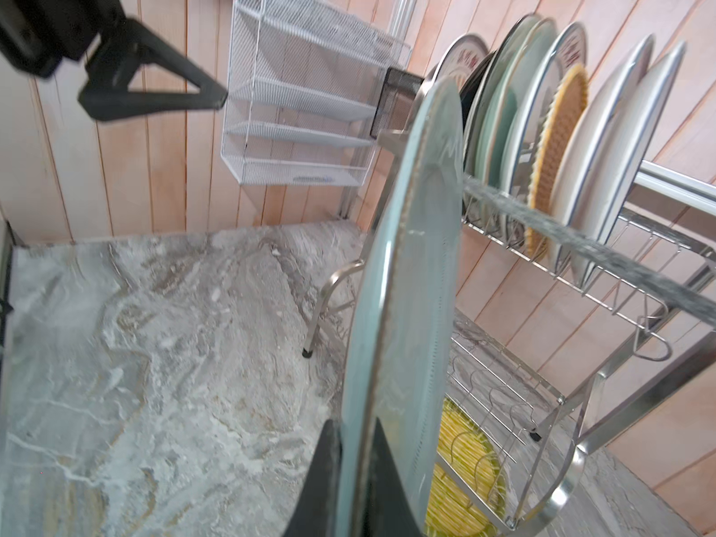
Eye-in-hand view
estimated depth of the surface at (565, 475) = 11.2 in
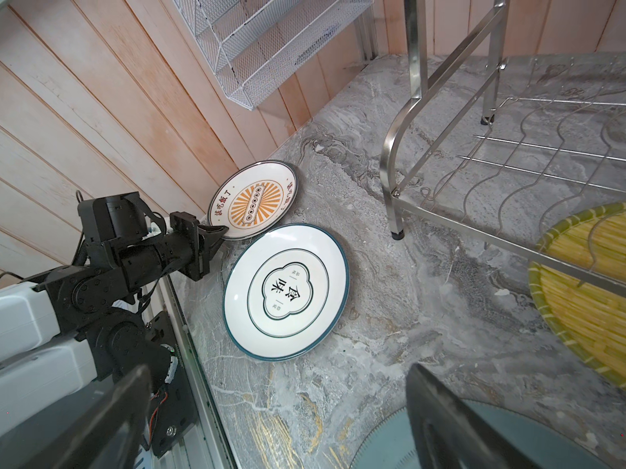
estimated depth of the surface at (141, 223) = 13.2 in
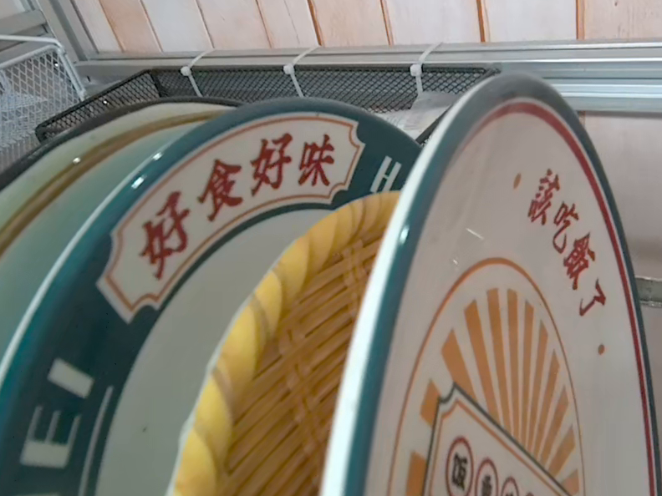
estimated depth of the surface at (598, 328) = 7.0 in
